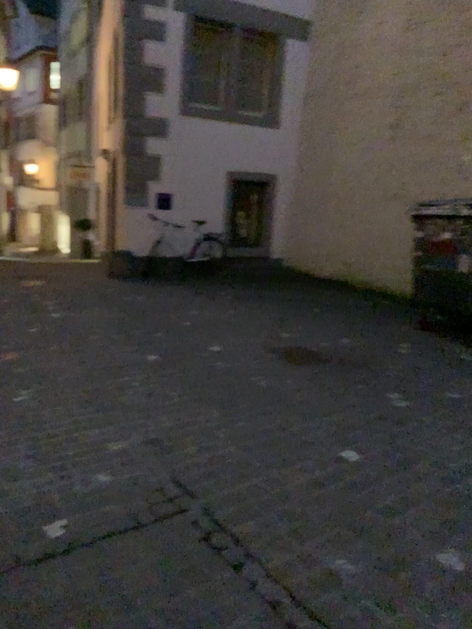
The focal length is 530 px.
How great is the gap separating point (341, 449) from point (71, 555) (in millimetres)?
1499

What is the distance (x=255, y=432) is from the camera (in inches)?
120

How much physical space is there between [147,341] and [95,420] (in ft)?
5.67

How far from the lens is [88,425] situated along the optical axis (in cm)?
309

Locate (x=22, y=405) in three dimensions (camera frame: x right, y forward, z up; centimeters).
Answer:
(-133, 330, -61)

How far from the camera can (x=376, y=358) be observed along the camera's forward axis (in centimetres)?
440

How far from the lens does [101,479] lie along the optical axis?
8.26 feet

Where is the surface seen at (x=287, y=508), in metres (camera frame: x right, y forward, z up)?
(0.23, 2.35, -0.90)

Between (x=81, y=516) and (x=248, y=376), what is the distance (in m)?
1.95

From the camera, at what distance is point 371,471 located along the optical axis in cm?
264

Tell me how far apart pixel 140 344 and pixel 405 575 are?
326 centimetres

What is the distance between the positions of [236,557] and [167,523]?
348mm

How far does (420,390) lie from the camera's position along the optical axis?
3.67 m

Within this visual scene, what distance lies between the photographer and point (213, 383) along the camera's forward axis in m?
3.83

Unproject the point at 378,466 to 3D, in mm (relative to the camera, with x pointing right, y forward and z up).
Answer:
(732, 2684, -813)

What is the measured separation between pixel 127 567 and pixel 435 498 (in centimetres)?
140

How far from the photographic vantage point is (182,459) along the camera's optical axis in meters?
2.75

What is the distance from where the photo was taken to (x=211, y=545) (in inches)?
82.3
